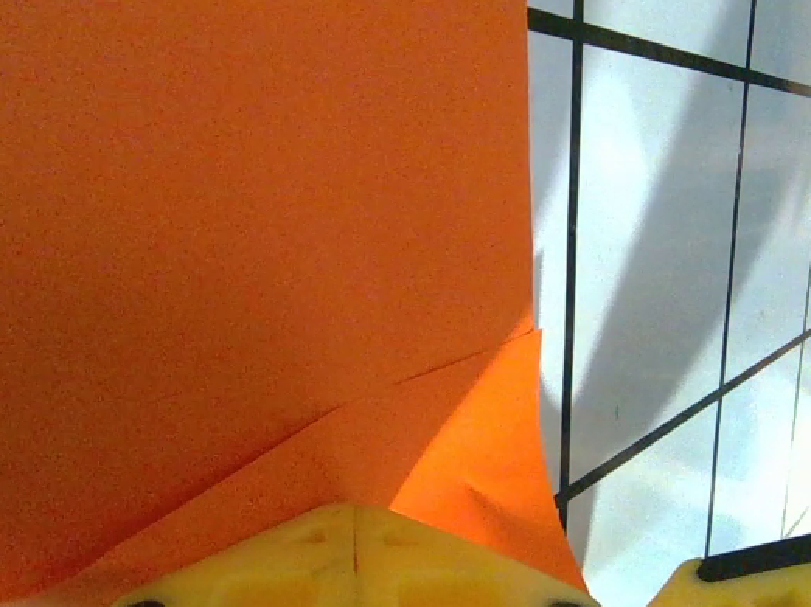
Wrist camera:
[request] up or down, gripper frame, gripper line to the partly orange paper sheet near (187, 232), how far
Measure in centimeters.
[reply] 4.9 centimetres up.
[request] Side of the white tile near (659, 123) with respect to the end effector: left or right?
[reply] Right.
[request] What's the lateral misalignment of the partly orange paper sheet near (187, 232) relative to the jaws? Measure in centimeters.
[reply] 1.9 centimetres to the left.
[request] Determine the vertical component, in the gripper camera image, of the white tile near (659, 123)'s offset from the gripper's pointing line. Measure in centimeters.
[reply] 4.8 centimetres up.
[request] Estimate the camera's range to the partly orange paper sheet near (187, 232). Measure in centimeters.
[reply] Approximately 7.2 centimetres.
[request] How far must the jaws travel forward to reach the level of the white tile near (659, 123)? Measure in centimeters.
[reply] Approximately 8.6 centimetres.
